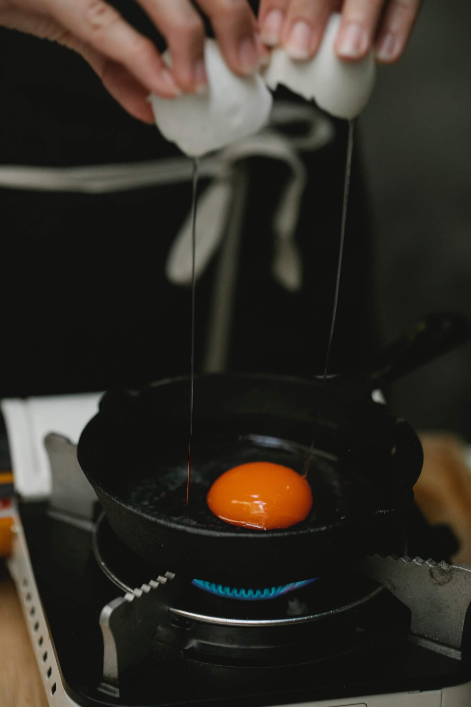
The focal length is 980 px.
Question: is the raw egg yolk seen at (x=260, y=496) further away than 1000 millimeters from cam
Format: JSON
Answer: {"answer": false}

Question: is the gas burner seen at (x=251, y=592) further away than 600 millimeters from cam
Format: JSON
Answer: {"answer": false}

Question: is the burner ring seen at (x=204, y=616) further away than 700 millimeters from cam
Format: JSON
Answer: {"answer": false}

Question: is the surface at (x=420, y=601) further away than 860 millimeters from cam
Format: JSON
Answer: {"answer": false}

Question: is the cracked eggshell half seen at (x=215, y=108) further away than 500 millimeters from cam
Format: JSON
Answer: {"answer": false}

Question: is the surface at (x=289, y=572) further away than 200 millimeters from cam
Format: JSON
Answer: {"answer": true}

